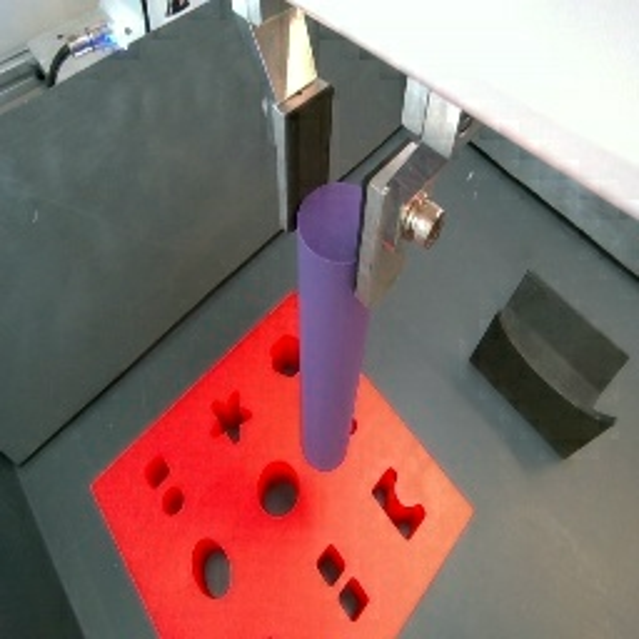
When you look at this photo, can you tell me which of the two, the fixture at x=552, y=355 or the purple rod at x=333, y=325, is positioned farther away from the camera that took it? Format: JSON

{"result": "fixture"}

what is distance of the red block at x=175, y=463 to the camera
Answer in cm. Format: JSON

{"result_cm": 33.4}

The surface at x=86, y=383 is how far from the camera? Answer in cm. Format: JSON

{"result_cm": 39.6}

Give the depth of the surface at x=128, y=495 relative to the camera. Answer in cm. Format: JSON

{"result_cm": 32.2}

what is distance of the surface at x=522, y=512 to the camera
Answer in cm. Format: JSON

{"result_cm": 37.5}

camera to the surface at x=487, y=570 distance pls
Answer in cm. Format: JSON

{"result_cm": 35.3}

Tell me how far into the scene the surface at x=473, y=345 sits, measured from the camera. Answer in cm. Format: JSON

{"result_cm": 44.7}

